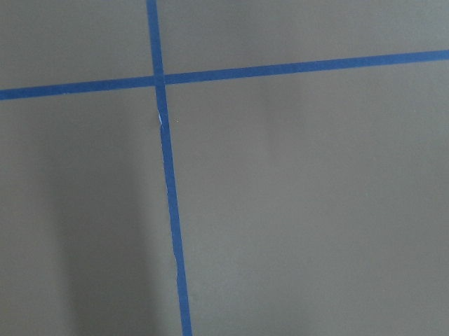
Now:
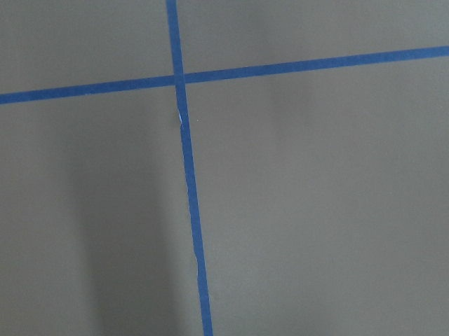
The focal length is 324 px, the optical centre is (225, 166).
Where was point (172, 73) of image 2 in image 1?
[152, 73]
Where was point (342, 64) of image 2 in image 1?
[319, 68]
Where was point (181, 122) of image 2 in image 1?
[161, 122]
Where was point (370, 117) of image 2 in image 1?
[347, 120]
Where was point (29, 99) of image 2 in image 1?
[5, 97]
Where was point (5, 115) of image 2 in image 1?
out of view
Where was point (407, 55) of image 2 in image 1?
[382, 61]
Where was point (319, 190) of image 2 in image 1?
[297, 191]
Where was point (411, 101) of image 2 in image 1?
[386, 105]
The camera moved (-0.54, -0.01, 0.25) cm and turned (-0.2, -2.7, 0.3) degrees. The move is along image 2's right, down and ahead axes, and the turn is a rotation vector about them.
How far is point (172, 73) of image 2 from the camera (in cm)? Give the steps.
In image 1: (152, 73)
Lens distortion: small
Without the rotation = (152, 73) rotated by (0.2, 2.7, -0.3) degrees = (167, 73)
Parallax in x = 167 − 172 = -5 px, too small to triangulate
Depth ≈ 32.7 cm
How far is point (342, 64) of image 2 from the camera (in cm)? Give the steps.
In image 1: (319, 68)
Lens distortion: small
Without the rotation = (319, 68) rotated by (0.2, 2.7, -0.3) degrees = (335, 65)
Parallax in x = 335 − 342 = -7 px, too small to triangulate
Depth ≈ 32.9 cm
